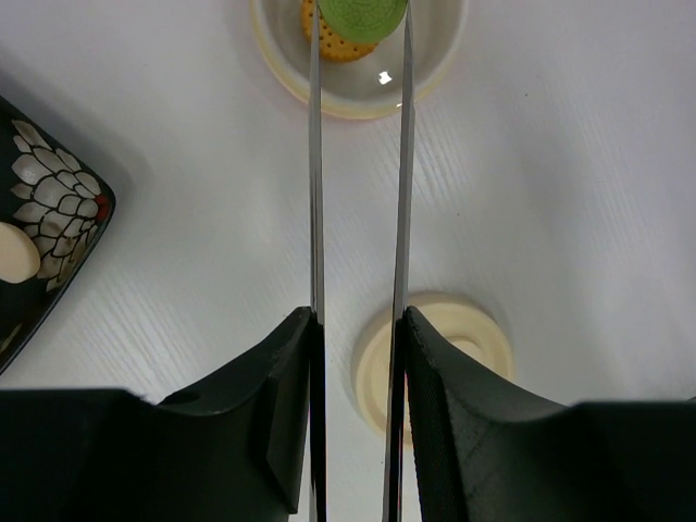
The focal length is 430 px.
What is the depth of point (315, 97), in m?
0.220
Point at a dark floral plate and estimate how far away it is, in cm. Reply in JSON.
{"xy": [54, 198], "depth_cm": 24.8}
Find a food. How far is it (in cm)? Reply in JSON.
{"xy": [20, 261], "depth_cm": 24.2}
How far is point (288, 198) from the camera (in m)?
0.277
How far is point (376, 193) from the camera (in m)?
0.283
